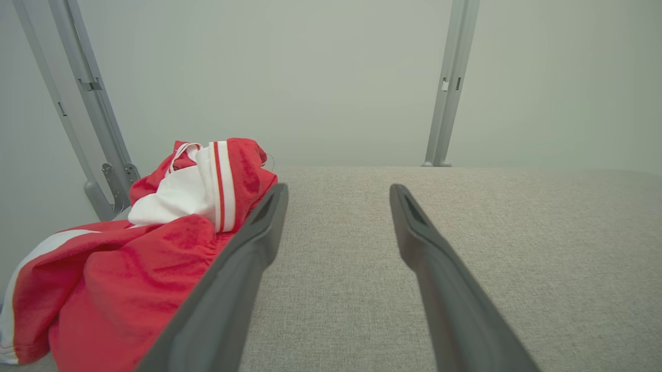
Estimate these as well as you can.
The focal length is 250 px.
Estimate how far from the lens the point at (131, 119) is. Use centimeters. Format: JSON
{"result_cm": 74.0}
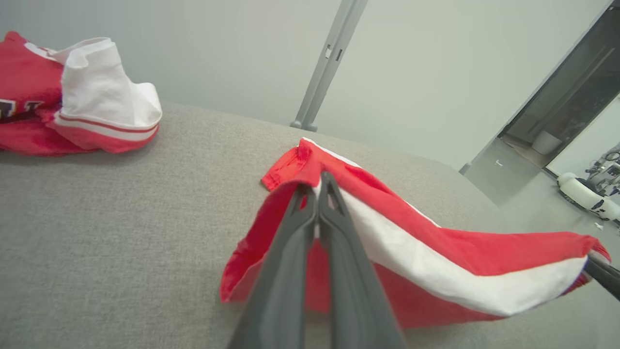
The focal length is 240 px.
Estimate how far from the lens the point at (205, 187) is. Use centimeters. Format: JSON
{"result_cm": 26.4}
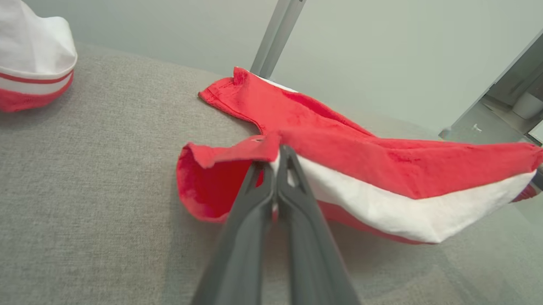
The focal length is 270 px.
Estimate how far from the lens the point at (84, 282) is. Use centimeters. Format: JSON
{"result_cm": 15.0}
